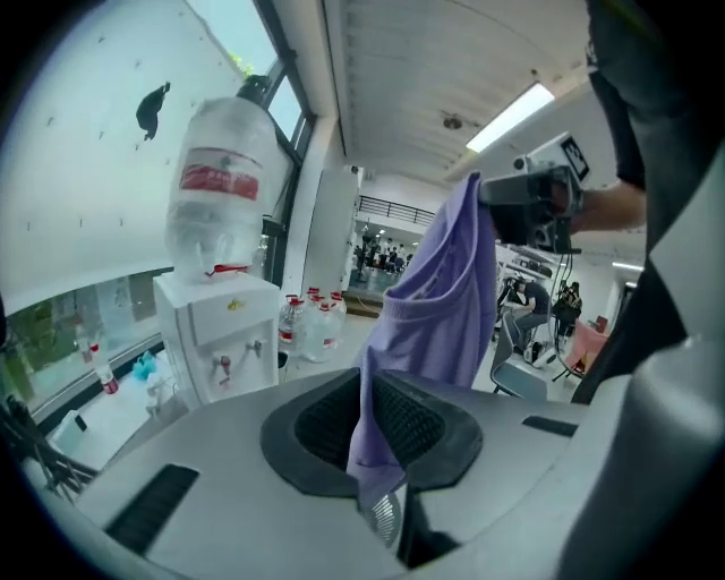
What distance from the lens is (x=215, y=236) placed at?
0.984ft

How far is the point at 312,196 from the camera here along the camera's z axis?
1723mm

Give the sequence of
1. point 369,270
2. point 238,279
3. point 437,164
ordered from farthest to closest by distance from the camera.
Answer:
point 369,270, point 437,164, point 238,279

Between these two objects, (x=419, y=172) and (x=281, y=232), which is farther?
(x=419, y=172)

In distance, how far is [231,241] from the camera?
1.110 feet

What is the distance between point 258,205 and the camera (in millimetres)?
388

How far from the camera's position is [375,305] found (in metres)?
2.892

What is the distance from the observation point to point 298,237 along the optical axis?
5.905ft

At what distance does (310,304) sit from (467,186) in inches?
55.09

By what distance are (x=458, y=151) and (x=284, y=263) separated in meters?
2.909

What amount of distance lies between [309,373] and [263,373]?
0.834 meters

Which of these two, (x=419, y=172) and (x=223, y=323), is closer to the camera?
(x=223, y=323)

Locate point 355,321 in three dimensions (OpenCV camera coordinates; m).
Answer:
(-0.159, 0.500, 2.428)

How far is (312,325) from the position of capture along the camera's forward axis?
1.347m

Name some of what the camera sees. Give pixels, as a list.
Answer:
- cloth (437, 306)

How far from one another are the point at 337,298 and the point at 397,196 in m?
4.995

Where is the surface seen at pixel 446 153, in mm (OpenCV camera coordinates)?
(1260, -2087, 2107)

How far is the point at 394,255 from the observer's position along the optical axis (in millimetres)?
5803
